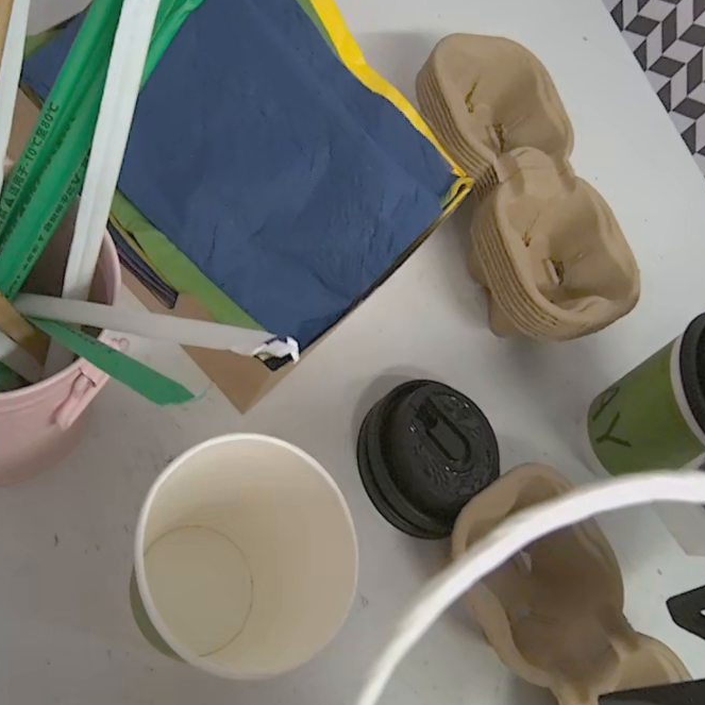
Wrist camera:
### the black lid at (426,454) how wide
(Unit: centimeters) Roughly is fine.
8 centimeters

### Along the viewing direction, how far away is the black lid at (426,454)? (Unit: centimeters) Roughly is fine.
42 centimeters

